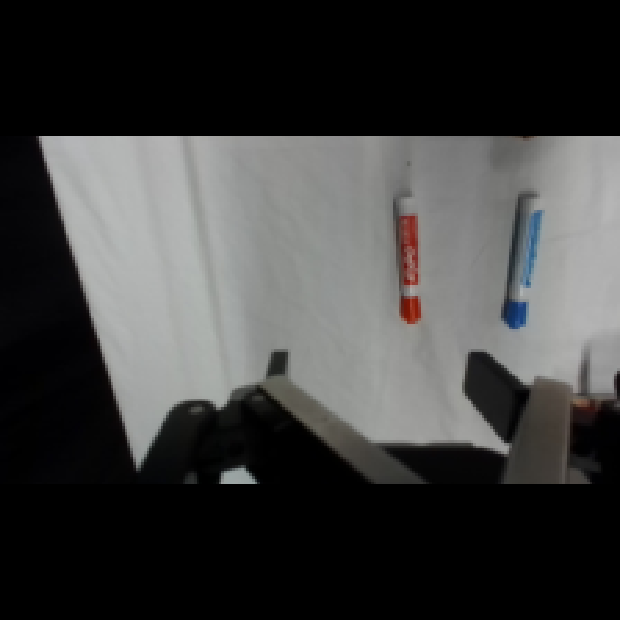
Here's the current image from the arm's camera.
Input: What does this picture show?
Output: A gripper is positioned over a white cloth-like surface on which a red marker and a blue marker lie side by side.
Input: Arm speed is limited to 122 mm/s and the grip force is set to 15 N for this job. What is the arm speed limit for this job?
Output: The arm speed limit is 122 mm/s.
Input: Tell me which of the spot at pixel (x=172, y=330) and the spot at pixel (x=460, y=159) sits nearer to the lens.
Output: The spot at pixel (x=460, y=159) is in front.
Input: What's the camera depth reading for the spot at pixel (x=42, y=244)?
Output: That's 35.6 cm.
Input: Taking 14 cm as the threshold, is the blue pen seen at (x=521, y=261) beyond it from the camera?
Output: yes
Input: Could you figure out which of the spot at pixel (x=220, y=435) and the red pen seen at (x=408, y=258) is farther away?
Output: The red pen seen at (x=408, y=258) sits farther back.
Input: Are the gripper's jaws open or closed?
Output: The gripper's jaws are open.
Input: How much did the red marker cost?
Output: The photo can't tell us what the red marker cost.
